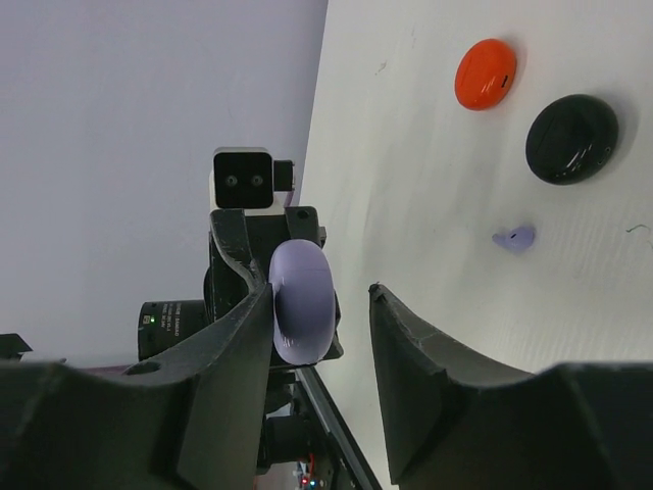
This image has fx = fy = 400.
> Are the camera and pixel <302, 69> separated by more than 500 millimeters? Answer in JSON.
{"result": true}
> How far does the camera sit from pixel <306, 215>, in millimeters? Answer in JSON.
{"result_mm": 266}
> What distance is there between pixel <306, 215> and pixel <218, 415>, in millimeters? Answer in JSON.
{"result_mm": 200}
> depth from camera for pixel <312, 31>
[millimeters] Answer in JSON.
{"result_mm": 733}
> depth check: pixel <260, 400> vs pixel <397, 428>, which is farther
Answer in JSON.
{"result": "pixel <260, 400>"}
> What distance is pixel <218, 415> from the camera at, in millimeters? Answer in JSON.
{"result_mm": 72}
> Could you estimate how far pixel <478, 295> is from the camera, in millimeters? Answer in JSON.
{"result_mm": 293}
